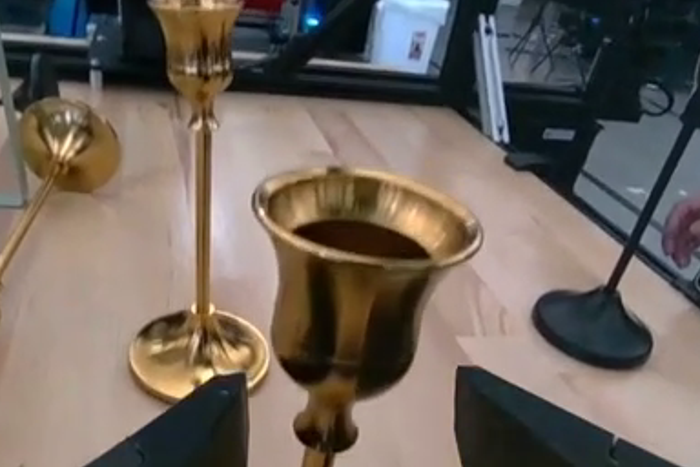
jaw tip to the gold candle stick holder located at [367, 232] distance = 3.3 cm
